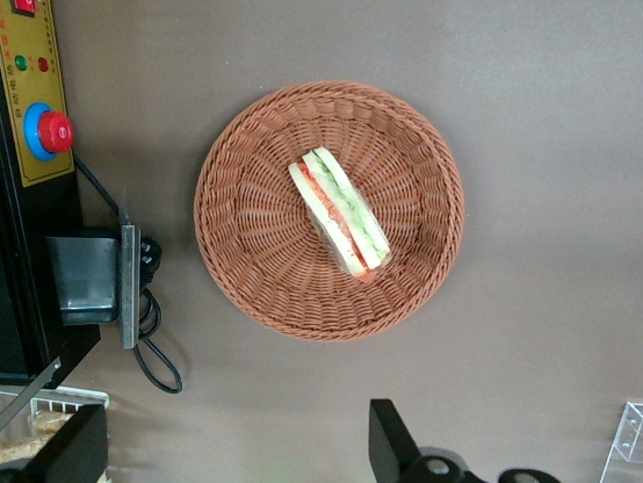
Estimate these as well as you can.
If a lidar swept both from the same distance, which of the sandwich at (x=340, y=211) or the basket at (x=266, y=256) would it hit with fewer beams?
the sandwich

If a label said the sandwich at (x=340, y=211) is shorter than the basket at (x=266, y=256), would the label be inaccurate?
no

